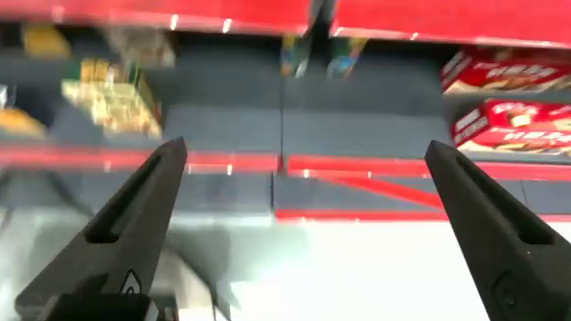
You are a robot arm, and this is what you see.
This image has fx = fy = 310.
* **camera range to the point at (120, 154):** 582 millimeters
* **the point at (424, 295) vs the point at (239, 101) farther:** the point at (424, 295)
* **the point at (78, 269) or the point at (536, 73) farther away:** the point at (536, 73)
